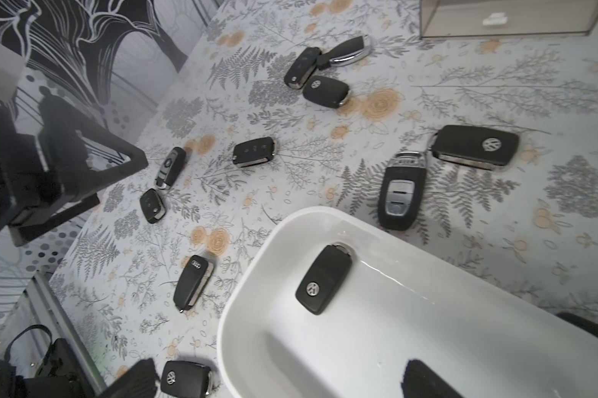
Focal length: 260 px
How far from the tips of my gripper is the black fob at (324, 278)?
[a] 0.162 metres [b] 0.253 metres
[a] 0.162 metres

